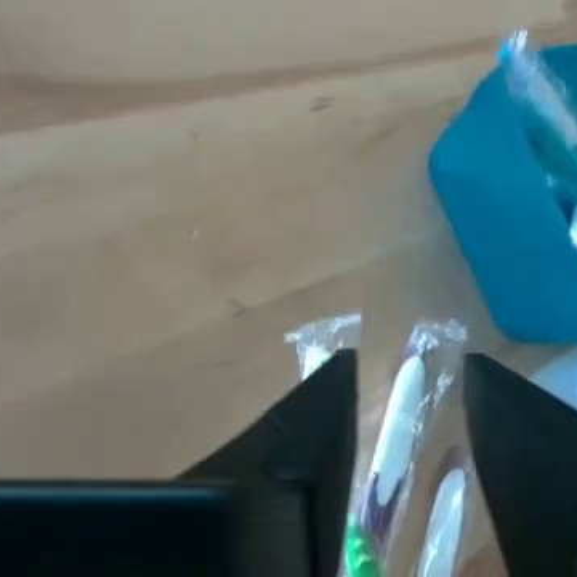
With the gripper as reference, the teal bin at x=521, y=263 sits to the right.
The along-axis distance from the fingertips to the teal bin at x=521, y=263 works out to 115 millimeters.
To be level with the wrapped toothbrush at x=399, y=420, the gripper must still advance 82 millimeters.
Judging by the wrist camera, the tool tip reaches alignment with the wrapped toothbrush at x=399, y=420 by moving down.
